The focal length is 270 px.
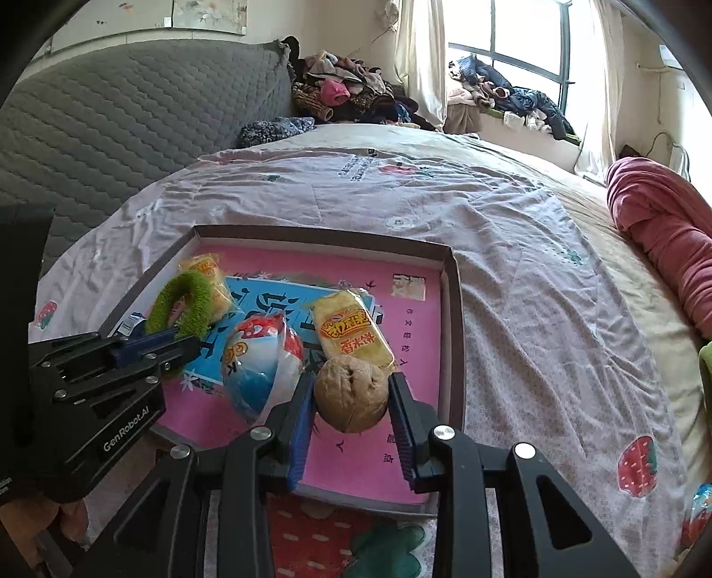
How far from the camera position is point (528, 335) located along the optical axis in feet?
0.664

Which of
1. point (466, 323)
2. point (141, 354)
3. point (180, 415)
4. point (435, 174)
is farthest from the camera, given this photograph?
point (435, 174)

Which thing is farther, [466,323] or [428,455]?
[466,323]

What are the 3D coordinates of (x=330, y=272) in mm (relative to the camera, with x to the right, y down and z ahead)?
(-22, -37, 260)

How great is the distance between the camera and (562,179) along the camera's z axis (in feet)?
2.396

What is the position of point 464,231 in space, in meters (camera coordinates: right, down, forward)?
(0.136, -0.097, 0.306)

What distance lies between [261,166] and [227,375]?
0.516 m

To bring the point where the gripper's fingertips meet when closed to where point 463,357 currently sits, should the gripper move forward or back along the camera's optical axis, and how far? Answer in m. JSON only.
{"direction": "forward", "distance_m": 0.028}

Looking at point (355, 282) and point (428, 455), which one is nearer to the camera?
point (428, 455)

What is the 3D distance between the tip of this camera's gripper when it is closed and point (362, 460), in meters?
0.052

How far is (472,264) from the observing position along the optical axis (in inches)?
10.36

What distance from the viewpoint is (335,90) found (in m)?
1.134

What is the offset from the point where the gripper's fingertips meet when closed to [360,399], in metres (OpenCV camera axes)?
(0.001, -0.004, -0.033)

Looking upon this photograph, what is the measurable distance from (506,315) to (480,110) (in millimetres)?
2449

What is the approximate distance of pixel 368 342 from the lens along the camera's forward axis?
0.170 meters

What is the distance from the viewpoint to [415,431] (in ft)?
0.244

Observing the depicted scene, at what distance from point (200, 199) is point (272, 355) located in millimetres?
421

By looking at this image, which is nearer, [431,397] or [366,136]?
[431,397]

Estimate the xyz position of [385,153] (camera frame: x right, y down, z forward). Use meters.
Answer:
(0.075, -0.376, 0.570)

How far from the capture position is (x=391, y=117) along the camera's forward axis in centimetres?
133.8

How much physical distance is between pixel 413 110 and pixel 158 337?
81.29 inches

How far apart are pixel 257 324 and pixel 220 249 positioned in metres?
0.190

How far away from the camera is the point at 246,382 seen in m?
0.129

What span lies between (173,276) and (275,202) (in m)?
0.184

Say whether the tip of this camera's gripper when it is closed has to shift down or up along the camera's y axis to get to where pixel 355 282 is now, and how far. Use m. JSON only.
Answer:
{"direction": "up", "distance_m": 0.063}

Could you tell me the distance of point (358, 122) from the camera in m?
1.306

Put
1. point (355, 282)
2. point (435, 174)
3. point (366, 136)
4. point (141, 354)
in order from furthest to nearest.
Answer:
point (366, 136)
point (435, 174)
point (355, 282)
point (141, 354)
